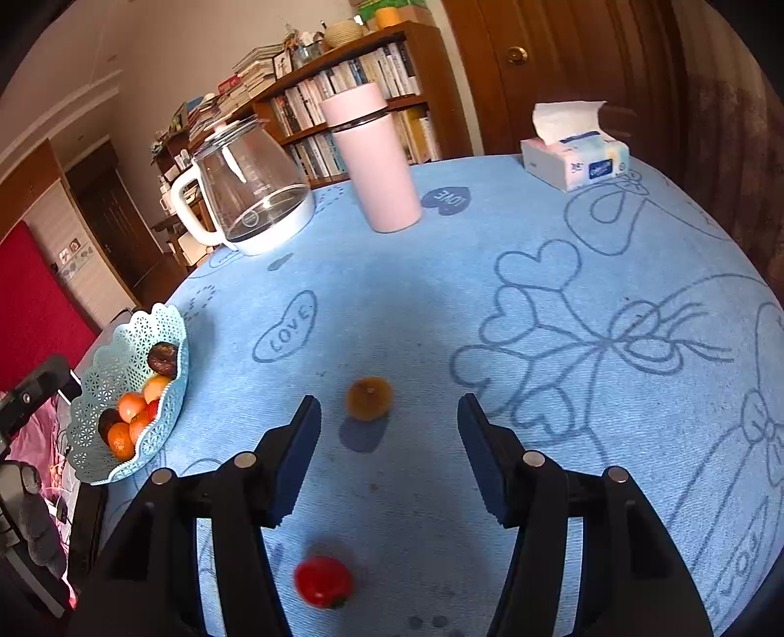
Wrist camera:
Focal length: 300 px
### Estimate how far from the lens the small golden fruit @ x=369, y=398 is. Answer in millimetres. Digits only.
164

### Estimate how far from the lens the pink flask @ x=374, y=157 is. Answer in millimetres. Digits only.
261

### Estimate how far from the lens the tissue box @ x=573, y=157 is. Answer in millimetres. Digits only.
252

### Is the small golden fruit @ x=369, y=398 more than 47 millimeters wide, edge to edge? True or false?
false

